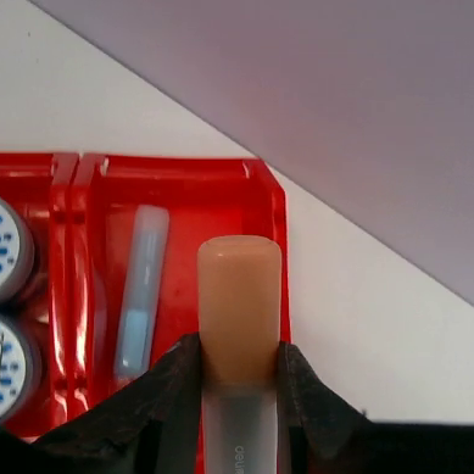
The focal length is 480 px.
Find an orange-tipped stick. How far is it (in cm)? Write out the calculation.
Position in the image: (238, 306)
Endpoints: (240, 235), (240, 386)
Apparent size = 386 - 235 = 151 px
Real size: about 4.5 cm
Depth = focal length * real size / apparent size = 480 * 4.5 / 151 = 14.3 cm
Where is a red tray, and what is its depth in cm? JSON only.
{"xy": [176, 174], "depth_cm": 30.8}
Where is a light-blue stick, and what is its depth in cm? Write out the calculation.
Position in the image: (140, 289)
Endpoints: (123, 291), (157, 296)
Apparent size = sqrt((157 - 123)^2 + (296 - 291)^2) = 34 px
Real size: about 2.2 cm
Depth = focal length * real size / apparent size = 480 * 2.2 / 34 = 31.1 cm
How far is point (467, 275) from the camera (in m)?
0.354
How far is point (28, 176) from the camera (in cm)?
29.0
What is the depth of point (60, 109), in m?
0.337
